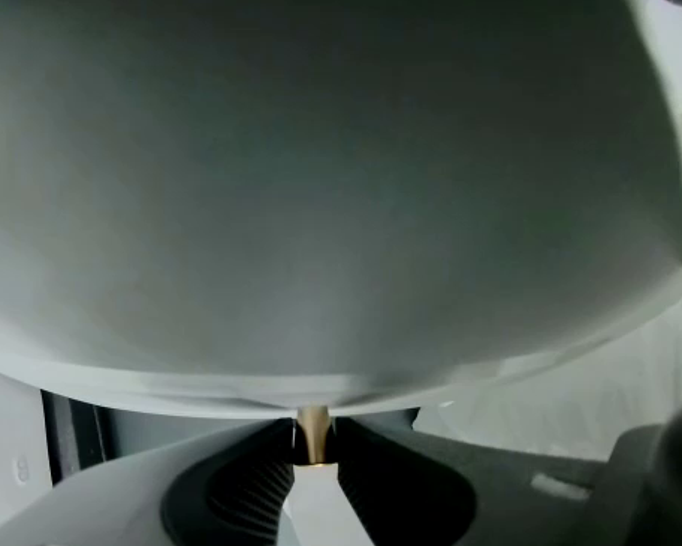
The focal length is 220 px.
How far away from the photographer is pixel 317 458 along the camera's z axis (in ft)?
0.260

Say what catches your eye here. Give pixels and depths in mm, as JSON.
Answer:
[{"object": "small brass drawer knob", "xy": [311, 431], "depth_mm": 84}]

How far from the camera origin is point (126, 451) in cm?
34.9

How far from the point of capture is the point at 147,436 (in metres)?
0.405

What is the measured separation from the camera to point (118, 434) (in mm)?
367

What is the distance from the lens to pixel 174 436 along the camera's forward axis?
1.420 ft

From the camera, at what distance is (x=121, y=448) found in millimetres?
348

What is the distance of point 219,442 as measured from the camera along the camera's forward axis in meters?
0.051
